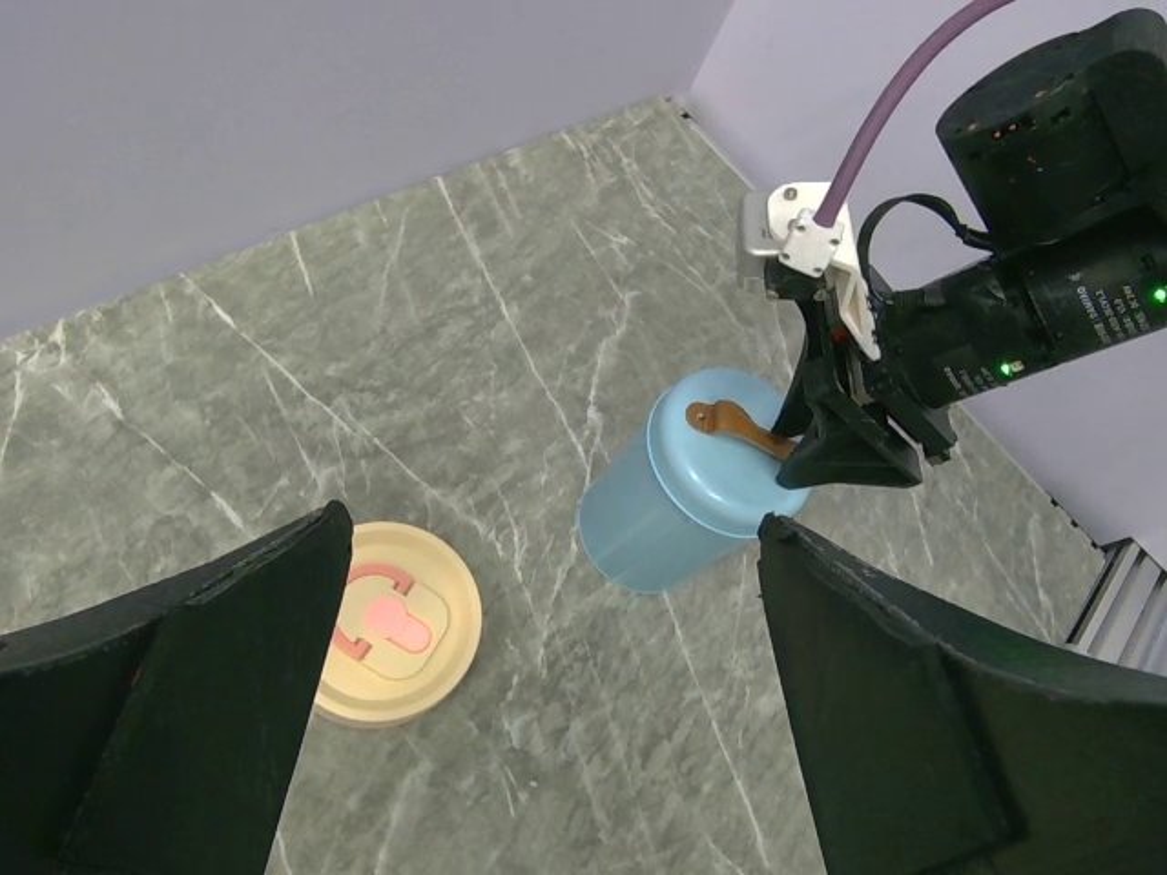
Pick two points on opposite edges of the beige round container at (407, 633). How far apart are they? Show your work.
Real size ≈ 11.3 cm
Opposite edges: (384, 727), (429, 533)
Size in the image = √((429 − 384)² + (727 − 533)²) = 199 px
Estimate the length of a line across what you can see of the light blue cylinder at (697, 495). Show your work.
Real size ≈ 9.6 cm
Opposite edges: (649, 417), (731, 551)
Size in the image = √((731 − 649)² + (551 − 417)²) = 157 px
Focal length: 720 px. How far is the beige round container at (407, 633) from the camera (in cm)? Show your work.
Distance from the camera = focal length × real size / size in the image = 720 × 11.3 / 199 = 40.9 cm
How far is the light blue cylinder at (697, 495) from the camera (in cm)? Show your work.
Distance from the camera = focal length × real size / size in the image = 720 × 9.6 / 157 = 44.0 cm
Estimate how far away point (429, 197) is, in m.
0.647
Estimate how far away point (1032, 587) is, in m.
0.681
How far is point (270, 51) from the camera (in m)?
0.453
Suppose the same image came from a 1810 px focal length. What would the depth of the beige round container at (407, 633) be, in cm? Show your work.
Distance from the camera = focal length × real size / size in the image = 1810 × 11.3 / 199 = 102.8 cm
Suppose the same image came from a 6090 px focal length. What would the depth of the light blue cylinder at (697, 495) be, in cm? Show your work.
Distance from the camera = focal length × real size / size in the image = 6090 × 9.6 / 157 = 372.4 cm
